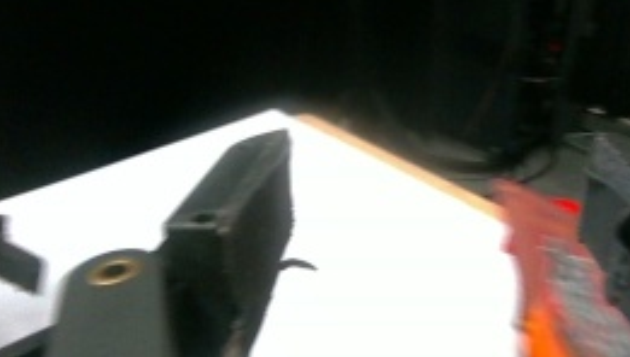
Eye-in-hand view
Which one is farther, camera-wise: the point at (x=411, y=343) or the point at (x=331, y=66)?
The point at (x=331, y=66)
The point at (x=411, y=343) is how far from the point at (x=363, y=97) (feet)?
About 4.7 feet
The point at (x=295, y=59) to the point at (x=201, y=309), how far (feet)?
About 5.5 feet
distance from camera to the point at (x=295, y=59) (feet)?
About 5.6 feet
Say how far the point at (x=199, y=20) is from the point at (x=331, y=66). Use feet.
About 1.7 feet
Could you estimate how far the point at (x=199, y=20) is from the camera (feet)?
About 4.8 feet
